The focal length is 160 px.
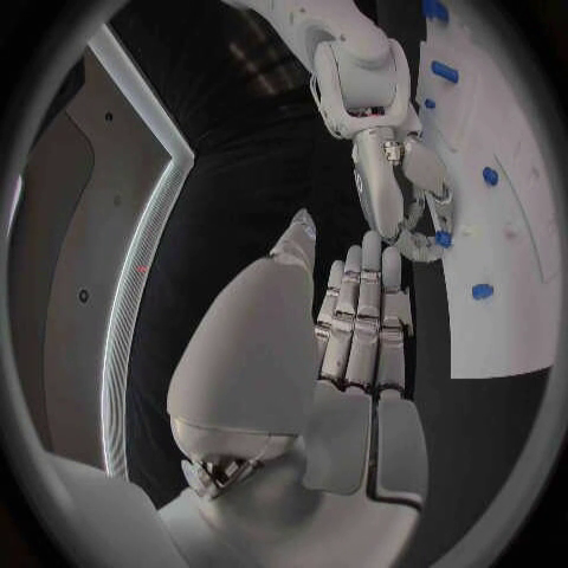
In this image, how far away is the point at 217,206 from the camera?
1029mm

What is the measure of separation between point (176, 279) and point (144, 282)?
0.481 metres

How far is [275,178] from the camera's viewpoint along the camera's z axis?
3.031 ft

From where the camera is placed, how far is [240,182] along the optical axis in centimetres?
101.9

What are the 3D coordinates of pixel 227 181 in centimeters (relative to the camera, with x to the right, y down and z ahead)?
(-44.7, -61.4, 107.6)

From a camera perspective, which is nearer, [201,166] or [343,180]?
[343,180]

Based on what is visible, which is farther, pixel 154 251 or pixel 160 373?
pixel 154 251

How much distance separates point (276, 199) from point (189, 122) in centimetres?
119.6

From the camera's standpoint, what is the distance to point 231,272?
82.4 centimetres

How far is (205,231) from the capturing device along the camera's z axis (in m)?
0.996

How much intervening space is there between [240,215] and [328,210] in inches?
20.35

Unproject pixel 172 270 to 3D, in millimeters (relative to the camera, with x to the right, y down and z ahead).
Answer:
(-845, -76, 1006)

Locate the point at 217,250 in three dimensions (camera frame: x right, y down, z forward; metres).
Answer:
(-0.419, -0.159, 0.906)

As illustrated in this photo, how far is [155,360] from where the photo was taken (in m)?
0.838

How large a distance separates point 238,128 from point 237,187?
60.1 cm

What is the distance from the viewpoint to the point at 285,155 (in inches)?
37.76

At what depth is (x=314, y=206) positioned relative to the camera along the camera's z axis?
0.773 m

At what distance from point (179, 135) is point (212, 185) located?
2.145ft

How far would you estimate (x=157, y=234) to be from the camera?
1200 mm

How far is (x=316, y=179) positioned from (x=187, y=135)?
140.4 centimetres

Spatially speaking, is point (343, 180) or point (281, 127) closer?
point (343, 180)
